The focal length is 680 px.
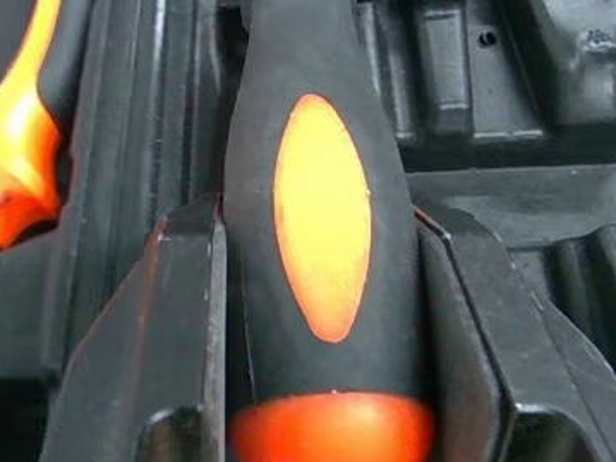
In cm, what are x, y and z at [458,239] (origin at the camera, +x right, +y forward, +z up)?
(1.7, 8.1, -0.1)

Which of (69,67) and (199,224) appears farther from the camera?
(69,67)

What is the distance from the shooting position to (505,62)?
0.14m

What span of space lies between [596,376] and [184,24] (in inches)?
3.60

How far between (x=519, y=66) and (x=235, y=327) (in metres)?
0.09

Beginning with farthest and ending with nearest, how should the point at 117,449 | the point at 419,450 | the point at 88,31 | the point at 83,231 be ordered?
the point at 88,31
the point at 83,231
the point at 419,450
the point at 117,449

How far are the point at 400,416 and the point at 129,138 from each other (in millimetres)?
65

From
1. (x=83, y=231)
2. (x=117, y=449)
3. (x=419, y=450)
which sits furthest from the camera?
(x=83, y=231)

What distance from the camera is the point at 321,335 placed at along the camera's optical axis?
74mm

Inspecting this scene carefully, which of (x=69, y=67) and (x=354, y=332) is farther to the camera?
(x=69, y=67)

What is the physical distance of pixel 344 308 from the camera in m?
0.07

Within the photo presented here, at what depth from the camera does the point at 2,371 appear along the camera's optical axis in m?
0.10

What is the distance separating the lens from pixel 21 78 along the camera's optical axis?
0.12m

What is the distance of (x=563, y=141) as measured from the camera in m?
0.13

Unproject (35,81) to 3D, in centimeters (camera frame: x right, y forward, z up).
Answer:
(-5.1, 12.1, 2.8)

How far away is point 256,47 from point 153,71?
1.20 inches

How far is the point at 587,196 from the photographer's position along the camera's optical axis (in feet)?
0.43

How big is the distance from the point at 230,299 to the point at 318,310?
0.01m

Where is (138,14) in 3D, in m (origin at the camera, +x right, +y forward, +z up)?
(-0.032, 0.123, 0.041)

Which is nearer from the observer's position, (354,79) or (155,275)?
(155,275)

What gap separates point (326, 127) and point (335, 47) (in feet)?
0.05

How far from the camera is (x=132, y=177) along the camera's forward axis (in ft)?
0.36

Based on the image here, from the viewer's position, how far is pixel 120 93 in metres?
0.12
